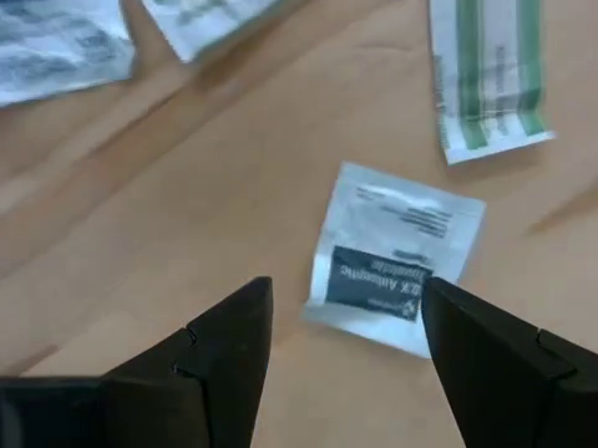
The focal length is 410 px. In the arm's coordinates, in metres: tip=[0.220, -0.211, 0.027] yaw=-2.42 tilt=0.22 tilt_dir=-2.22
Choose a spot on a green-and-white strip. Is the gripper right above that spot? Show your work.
Green-and-white strip: at (485, 75)
Going straight down, the gripper lands at: (323, 259)
Error right in the image ≈ 0.049 m
Error up in the image ≈ 0.058 m
Image right, in the arm's axes = (cos(yaw), sin(yaw)) = (cos(-2.42), sin(-2.42)) = (-0.751, -0.661)
Image up, in the arm's axes = (-sin(yaw), cos(yaw)) = (0.661, -0.751)
Move = error right × image right + error up × image up = 0.049 × (-0.751, -0.661) + 0.058 × (0.661, -0.751) = (0.002, -0.076) m
Goal = tip + move = (0.220, -0.211) + (0.002, -0.076) = (0.222, -0.287) m
Length of the move = √(0.002² + (-0.076)²) = 0.076 m
Lined up (within 0.02 m)? 0.076 ≥ 0.02, so no
